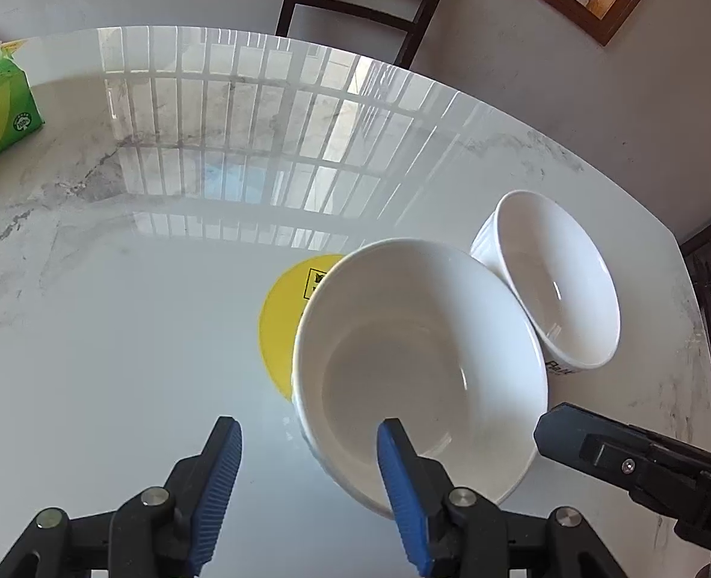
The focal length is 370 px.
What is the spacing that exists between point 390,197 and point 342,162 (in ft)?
0.14

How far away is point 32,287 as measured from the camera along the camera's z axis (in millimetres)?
144

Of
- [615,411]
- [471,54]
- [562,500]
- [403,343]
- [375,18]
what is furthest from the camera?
[471,54]

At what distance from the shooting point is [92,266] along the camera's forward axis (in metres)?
0.16

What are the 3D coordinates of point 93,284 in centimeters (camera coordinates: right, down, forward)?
(-13.6, -0.6, 15.9)

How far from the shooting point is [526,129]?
0.41m

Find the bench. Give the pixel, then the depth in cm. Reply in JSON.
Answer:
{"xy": [74, 333], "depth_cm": 14.4}

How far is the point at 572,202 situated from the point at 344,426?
369mm

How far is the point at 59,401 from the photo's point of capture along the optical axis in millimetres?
127

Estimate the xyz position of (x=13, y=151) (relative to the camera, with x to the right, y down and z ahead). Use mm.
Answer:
(-248, -116, 172)

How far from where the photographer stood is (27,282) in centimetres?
14.4

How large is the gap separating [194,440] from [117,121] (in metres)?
0.23

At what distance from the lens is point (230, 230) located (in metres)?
0.20

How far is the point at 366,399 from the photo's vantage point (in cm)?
16.5

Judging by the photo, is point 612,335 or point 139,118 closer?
point 612,335

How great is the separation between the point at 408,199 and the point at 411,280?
0.11 metres

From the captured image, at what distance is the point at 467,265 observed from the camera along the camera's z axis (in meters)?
0.16

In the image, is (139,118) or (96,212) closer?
(96,212)
